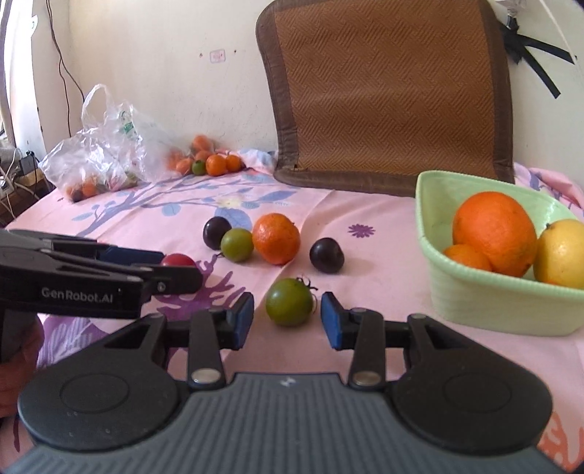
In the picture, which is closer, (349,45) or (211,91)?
(349,45)

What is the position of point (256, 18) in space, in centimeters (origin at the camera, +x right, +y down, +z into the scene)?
(-4.9, -36.7, 35.4)

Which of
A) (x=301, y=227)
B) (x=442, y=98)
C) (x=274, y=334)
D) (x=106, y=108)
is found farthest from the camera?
(x=106, y=108)

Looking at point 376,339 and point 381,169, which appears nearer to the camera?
point 376,339

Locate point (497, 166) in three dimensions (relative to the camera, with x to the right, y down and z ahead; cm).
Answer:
(32.2, -10.2, 31.2)

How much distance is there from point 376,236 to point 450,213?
0.287 feet

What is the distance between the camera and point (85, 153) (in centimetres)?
43.4

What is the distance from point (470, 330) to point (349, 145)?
34.0 cm

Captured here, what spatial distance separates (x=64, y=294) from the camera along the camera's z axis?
3.22 inches

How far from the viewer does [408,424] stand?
4.0 centimetres

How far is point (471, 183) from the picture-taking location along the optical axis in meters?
0.223

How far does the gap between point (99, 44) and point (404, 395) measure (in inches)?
34.26

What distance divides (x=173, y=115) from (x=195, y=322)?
55.9cm

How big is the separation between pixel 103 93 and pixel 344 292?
1.805ft

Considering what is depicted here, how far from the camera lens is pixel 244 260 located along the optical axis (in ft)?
0.725

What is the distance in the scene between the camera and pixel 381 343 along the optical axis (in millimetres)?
72

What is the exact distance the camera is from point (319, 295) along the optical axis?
0.594ft

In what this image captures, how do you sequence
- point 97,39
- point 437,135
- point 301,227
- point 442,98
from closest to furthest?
point 301,227, point 442,98, point 437,135, point 97,39

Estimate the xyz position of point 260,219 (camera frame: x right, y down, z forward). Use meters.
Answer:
(-0.020, -0.011, 0.211)

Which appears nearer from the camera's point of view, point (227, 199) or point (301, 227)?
point (301, 227)

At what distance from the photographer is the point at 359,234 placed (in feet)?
0.803

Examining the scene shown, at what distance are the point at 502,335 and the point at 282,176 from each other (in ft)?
1.144

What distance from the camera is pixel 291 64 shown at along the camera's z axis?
37.5cm
